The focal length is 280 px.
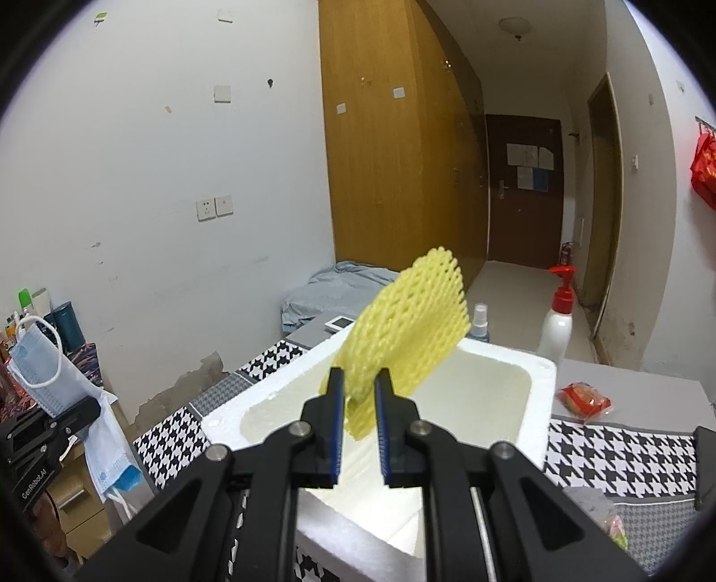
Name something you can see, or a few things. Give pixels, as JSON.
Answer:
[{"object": "yellow foam net", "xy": [412, 331]}]

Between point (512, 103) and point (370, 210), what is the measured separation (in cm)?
303.3

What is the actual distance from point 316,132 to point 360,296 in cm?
98.9

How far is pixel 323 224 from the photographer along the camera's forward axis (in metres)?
1.58

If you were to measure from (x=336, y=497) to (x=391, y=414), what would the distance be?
0.20m

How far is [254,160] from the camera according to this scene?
1078 mm

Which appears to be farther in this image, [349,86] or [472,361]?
[349,86]

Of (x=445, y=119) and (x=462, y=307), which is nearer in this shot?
(x=462, y=307)

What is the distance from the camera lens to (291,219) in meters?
1.36

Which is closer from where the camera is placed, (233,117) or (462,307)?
(462,307)

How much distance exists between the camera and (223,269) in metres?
1.08

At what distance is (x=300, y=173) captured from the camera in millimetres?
1335

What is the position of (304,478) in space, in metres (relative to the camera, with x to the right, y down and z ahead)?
(-0.014, 0.047, 0.062)

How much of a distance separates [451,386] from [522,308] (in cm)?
243.9

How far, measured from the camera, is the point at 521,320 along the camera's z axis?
200.1cm

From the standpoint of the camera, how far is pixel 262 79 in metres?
0.94

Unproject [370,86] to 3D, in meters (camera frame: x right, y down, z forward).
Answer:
(0.065, -1.174, 1.133)

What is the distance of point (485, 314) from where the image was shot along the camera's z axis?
1.083 ft
